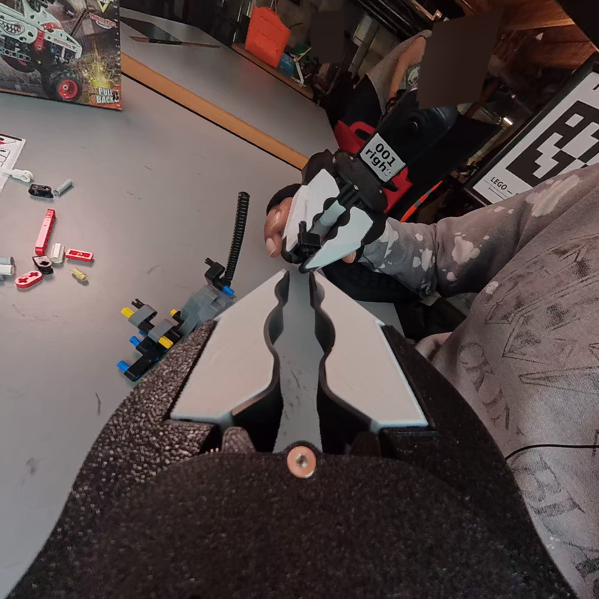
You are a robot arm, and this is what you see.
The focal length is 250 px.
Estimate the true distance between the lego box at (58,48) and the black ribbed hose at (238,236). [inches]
15.2 in
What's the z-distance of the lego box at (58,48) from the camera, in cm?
30.6 cm
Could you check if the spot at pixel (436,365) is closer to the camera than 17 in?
yes
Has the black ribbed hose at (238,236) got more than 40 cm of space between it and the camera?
no
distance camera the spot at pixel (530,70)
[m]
4.313 m
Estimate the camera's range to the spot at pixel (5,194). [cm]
21.7 cm
